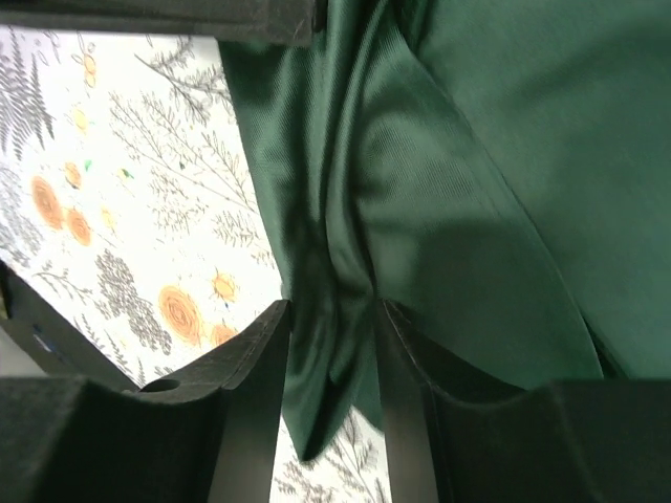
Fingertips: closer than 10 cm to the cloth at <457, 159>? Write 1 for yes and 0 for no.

1

